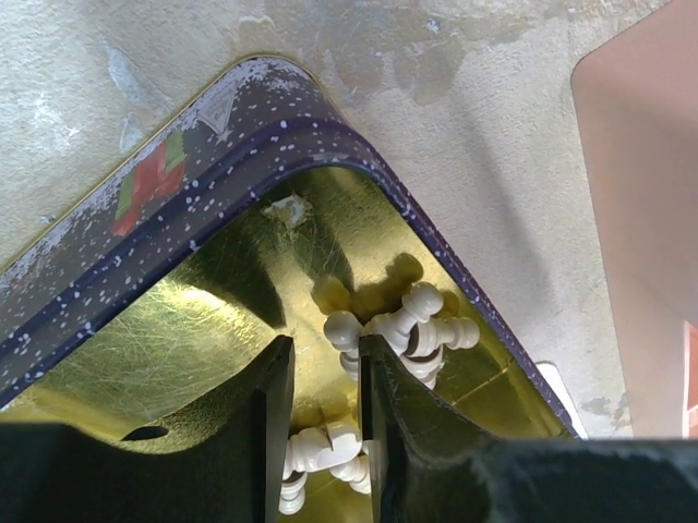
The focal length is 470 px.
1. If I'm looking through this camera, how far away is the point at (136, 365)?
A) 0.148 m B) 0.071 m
A) 0.148 m
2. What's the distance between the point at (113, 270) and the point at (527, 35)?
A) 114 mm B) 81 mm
A) 114 mm
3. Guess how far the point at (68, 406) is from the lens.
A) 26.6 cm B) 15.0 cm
B) 15.0 cm
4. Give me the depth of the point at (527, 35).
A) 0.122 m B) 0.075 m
A) 0.122 m
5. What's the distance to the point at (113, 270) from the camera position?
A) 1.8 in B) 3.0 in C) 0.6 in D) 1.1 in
B) 3.0 in
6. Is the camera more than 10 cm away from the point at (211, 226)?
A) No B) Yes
A) No
